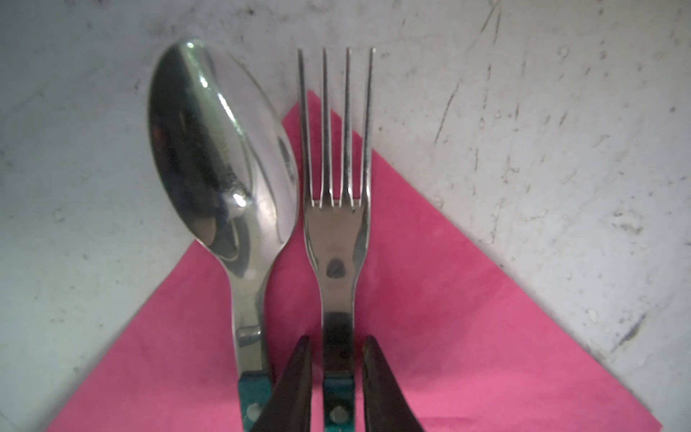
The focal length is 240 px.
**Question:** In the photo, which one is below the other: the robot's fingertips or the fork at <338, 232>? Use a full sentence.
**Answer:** In the photo, the robot's fingertips are below the fork at <338, 232>.

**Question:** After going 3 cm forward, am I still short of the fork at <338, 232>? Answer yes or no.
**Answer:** no

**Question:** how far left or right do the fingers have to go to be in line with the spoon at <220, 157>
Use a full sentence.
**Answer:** The side offset from the fingertips to the spoon at <220, 157> works out to 3.1 cm left.

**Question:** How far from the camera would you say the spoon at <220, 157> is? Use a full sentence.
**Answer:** From the viewpoint of this photo, the spoon at <220, 157> is 6.5 cm away.

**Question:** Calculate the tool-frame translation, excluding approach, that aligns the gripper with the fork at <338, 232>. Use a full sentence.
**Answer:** The alignment correction needed for the fork at <338, 232> in the gripper's own frame is 0.1 cm right and 4.4 cm up.

